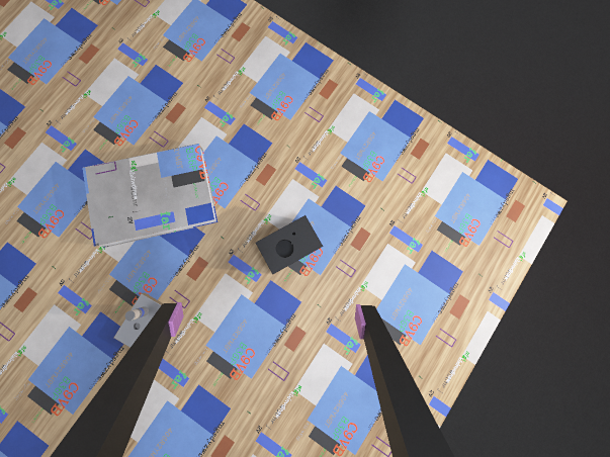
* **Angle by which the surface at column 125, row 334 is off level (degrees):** 0
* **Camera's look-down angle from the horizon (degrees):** 82
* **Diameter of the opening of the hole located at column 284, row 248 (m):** 0.024
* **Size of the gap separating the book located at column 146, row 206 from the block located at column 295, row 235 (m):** 0.070
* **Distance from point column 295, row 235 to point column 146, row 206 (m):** 0.219
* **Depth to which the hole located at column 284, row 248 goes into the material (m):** 0.016
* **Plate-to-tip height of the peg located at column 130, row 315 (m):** 0.046
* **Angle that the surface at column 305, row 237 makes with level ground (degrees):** 0
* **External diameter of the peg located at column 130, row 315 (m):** 0.013
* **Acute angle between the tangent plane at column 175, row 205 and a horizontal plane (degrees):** 0
